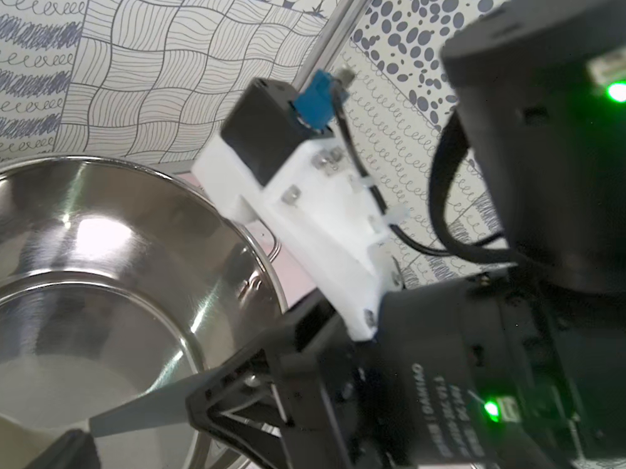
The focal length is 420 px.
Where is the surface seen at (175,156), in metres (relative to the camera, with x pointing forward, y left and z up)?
(0.672, 0.225, 0.120)

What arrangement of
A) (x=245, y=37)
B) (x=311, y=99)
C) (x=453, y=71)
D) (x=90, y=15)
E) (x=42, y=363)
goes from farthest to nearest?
(x=245, y=37) > (x=90, y=15) > (x=42, y=363) > (x=311, y=99) > (x=453, y=71)

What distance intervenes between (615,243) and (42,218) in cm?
40.3

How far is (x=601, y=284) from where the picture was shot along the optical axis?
97 millimetres

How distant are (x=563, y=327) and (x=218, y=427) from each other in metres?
0.145

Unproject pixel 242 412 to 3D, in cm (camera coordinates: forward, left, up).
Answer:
(19.9, 3.3, -7.7)

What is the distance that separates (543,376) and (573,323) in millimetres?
16

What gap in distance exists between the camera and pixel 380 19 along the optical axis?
0.657 meters

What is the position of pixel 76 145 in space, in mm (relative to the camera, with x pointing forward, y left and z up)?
(528, 306, 108)

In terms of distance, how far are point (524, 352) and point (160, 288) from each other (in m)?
0.425

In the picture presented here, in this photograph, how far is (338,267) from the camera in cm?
15.2

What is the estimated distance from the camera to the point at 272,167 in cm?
15.1

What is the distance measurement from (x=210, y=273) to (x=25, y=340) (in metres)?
0.178

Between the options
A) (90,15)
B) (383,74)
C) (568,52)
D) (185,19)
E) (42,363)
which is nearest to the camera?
(568,52)

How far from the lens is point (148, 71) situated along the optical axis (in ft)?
1.685

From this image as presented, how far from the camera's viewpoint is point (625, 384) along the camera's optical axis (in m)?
0.110

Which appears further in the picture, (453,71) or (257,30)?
(257,30)

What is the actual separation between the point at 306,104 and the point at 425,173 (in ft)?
1.780

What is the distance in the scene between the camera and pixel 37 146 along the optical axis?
1.602ft

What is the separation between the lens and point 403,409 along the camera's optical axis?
138 millimetres

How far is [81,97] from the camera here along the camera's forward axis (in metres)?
0.479

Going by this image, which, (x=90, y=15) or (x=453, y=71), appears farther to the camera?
(x=90, y=15)
